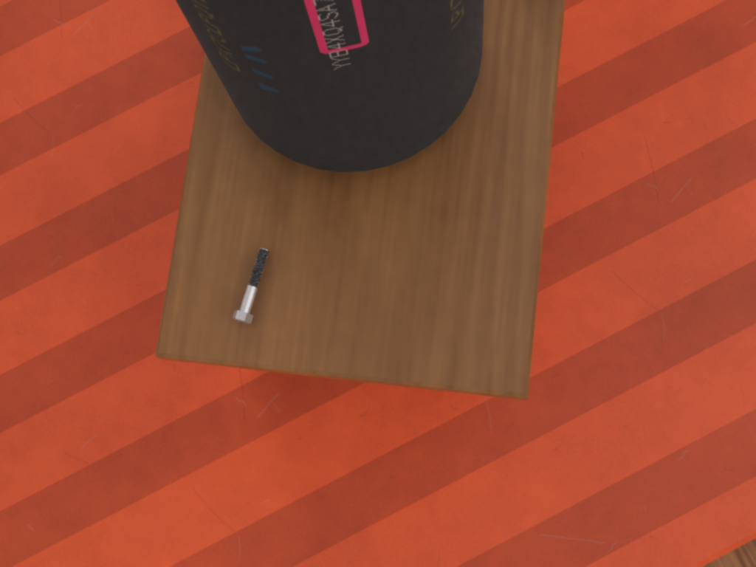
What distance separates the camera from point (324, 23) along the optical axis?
0.680 ft

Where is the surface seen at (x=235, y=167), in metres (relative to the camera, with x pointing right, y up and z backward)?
(-0.040, 0.032, -0.304)

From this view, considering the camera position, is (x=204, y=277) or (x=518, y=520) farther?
(x=518, y=520)

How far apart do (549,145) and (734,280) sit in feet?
0.415

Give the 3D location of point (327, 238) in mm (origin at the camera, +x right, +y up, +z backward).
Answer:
(-14, 12, -298)

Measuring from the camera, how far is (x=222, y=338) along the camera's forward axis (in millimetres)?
294

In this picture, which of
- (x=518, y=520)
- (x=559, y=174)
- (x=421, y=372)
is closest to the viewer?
(x=421, y=372)

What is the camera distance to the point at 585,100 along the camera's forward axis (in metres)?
0.408

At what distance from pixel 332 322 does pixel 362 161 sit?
0.144 feet

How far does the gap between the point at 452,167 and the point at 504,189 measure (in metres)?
0.016

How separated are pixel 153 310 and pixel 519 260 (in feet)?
0.545

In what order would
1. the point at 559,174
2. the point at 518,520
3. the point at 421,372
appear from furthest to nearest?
the point at 559,174 → the point at 518,520 → the point at 421,372

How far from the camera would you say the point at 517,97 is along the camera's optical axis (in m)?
0.302

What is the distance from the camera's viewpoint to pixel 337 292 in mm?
294

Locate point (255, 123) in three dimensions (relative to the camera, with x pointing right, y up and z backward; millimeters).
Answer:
(-32, 42, -284)

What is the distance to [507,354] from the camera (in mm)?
287

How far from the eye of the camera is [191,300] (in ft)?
0.975

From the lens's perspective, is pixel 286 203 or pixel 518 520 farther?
pixel 518 520

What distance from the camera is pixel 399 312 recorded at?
0.292 metres

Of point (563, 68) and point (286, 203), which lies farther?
point (563, 68)

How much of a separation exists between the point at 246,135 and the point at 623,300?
15.9cm

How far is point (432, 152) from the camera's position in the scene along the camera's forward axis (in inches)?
11.84

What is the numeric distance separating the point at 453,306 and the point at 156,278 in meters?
0.155
